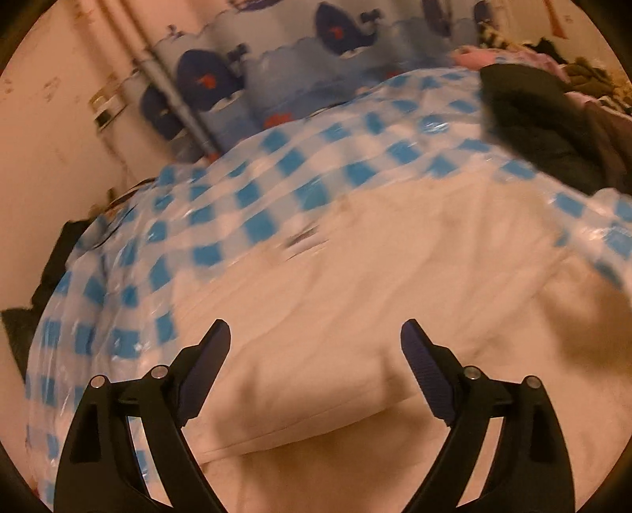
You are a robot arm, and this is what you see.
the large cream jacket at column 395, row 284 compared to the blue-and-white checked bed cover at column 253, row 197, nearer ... large cream jacket
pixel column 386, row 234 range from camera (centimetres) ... 30
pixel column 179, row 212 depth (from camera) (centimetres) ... 48
